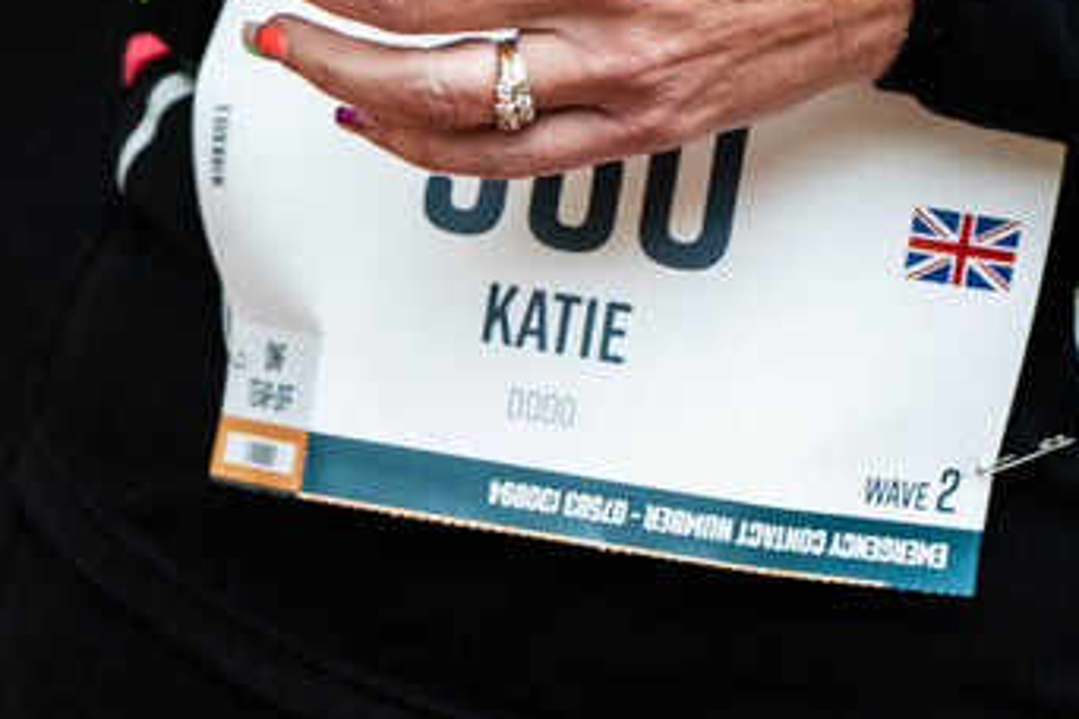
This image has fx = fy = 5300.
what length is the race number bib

7.1 in.

